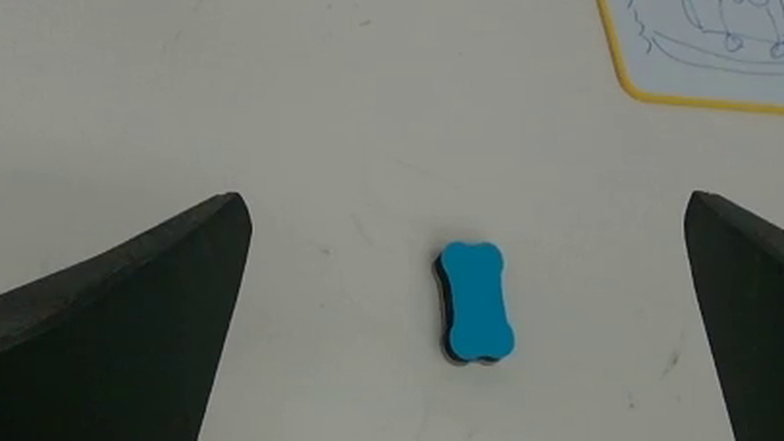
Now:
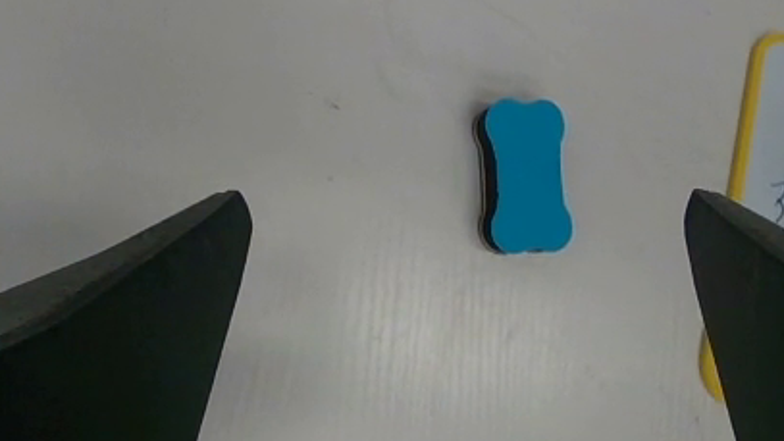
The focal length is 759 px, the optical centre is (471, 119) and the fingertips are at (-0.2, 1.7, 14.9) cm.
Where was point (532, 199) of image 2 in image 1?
[481, 315]
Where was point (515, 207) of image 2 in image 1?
[468, 321]
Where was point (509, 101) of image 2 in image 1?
[459, 243]
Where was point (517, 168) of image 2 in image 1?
[468, 292]
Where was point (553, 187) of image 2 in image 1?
[497, 306]
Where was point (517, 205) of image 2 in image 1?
[469, 319]
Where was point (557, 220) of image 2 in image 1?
[502, 332]
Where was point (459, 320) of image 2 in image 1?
[427, 422]
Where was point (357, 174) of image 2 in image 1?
[343, 303]
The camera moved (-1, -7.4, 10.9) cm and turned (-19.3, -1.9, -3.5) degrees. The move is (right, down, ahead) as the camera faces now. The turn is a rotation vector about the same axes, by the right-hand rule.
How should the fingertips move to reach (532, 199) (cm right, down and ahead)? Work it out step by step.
In image 1: (481, 315)
Lens distortion: small
Corrected for the turn = (481, 315) rotated by (19.3, 1.9, 3.5) degrees = (502, 56)
Parallax in y = 56 - 199 = -143 px
Pixels from centre = 56 - 119 = -63 px
Depth = (focal length * move down - pixels from centre * move ahead) / parallax = (759 * (-7.4) - (-63) * 10.9) / (-143) = (-5616.6 - (-686.7)) / (-143) = -4929.9 / (-143) = 34.5 cm
Right of the camera = (x - centre x) * depth / focal length = (532 - 471) * 34.5 / 759 = 2.8 cm
Down from the camera = (y - centre y) * depth / focal length = (199 - 119) * 34.5 / 759 = 3.6 cm
From the fingertips = (right, down, depth) - fingertips = (2.8, 3.6, 34.5) - (-0.2, 1.7, 14.9) = (3.0, 1.9, 19.6) cm
Between the fingers? no
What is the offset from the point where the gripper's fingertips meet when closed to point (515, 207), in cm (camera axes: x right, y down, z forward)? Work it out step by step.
In image 1: (468, 321)
Lens distortion: small
Corrected for the turn = (468, 321) rotated by (19.3, 1.9, 3.5) degrees = (489, 61)
Parallax in y = 61 - 207 = -146 px
Pixels from centre = 61 - 119 = -58 px
Depth = (focal length * move down - pixels from centre * move ahead) / parallax = (759 * (-7.4) - (-58) * 10.9) / (-146) = (-5616.6 - (-632.2)) / (-146) = -4984.4 / (-146) = 34.1 cm
Right of the camera = (x - centre x) * depth / focal length = (515 - 471) * 34.1 / 759 = 2.0 cm
Down from the camera = (y - centre y) * depth / focal length = (207 - 119) * 34.1 / 759 = 4.0 cm
From the fingertips = (right, down, depth) - fingertips = (2.0, 4.0, 34.1) - (-0.2, 1.7, 14.9) = (2.2, 2.3, 19.2) cm
Between the fingers? no
